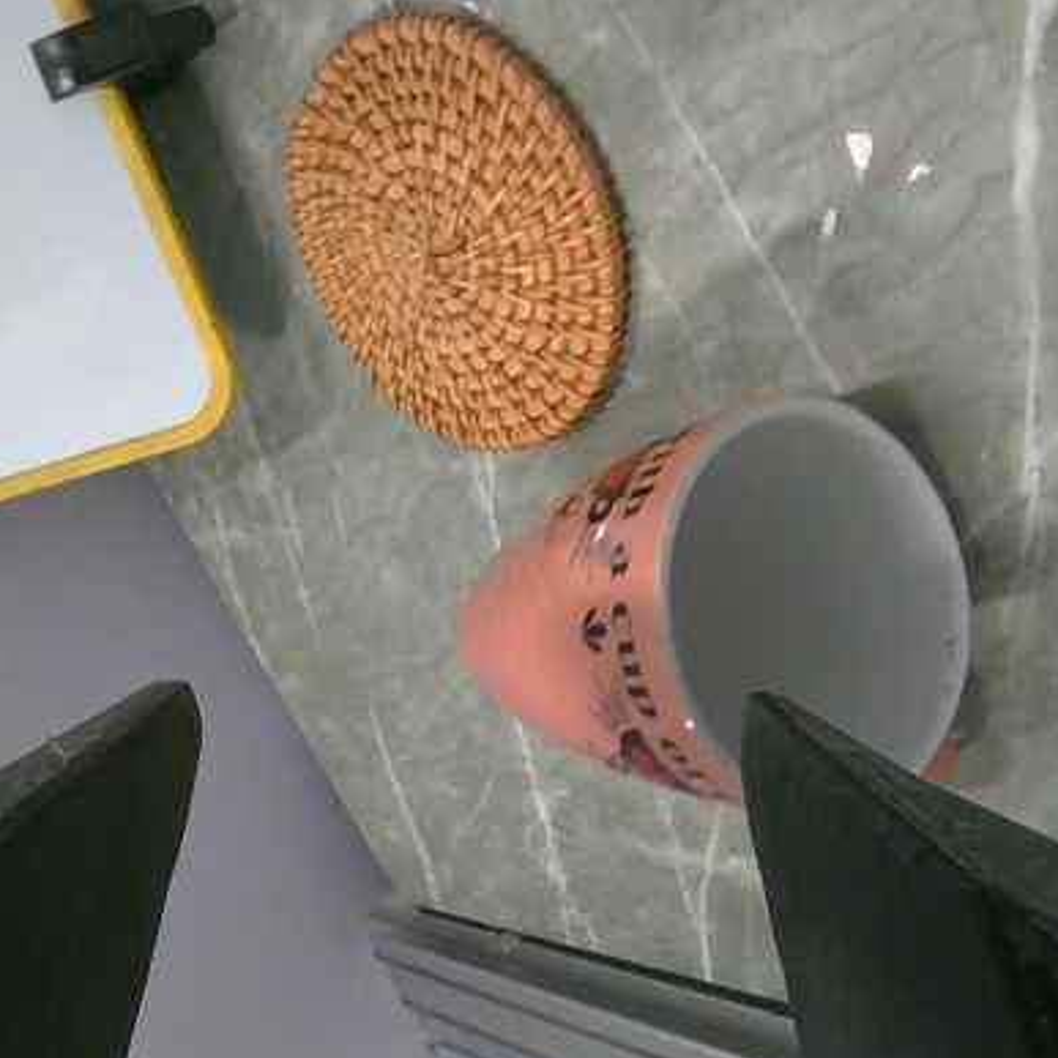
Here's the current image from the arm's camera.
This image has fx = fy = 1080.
Prompt: Quick one: is the cup at x=772, y=550 under 0.1 meters wide?
Response: yep

Prompt: Let me know the length of the cup at x=772, y=550.
Response: approximately 0.099 meters

Prompt: Distance from the cup at x=772, y=550 to the round cork coaster at x=452, y=195?
Response: approximately 0.106 meters

